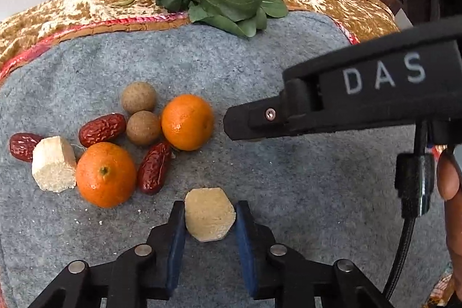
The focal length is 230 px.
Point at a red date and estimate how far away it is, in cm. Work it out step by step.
Pixel: (155, 164)
Opposite edges: (140, 163), (167, 171)
Size in pixels = √((167 − 140)² + (171 − 163)²) = 28 px
Physical size ≈ 1.6 cm
Distance from the camera = focal length × physical size ÷ size in pixels = 230 × 1.6 ÷ 28 = 13.1 cm
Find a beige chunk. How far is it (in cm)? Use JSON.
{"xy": [210, 213], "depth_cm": 11.0}
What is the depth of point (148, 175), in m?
0.12
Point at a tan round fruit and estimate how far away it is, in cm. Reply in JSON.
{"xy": [143, 128], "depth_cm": 12.5}
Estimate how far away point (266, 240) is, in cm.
8.7
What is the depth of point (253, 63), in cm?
17.1
